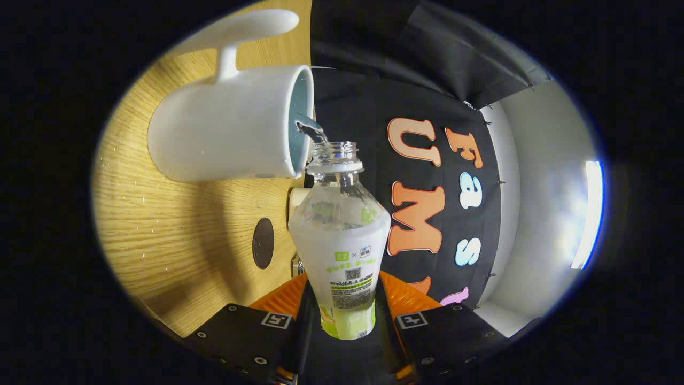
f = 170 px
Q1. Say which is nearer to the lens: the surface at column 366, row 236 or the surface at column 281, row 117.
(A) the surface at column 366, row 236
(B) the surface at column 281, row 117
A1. (B) the surface at column 281, row 117

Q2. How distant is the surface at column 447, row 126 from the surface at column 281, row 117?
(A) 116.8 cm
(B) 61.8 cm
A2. (A) 116.8 cm

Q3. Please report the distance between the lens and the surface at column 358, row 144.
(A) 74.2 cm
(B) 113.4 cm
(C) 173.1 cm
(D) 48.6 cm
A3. (A) 74.2 cm

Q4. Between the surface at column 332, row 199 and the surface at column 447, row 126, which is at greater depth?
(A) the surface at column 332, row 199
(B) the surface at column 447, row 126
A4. (B) the surface at column 447, row 126

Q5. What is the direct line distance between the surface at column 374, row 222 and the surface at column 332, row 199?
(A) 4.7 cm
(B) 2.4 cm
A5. (B) 2.4 cm

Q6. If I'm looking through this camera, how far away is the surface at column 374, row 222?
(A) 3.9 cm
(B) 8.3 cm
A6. (B) 8.3 cm

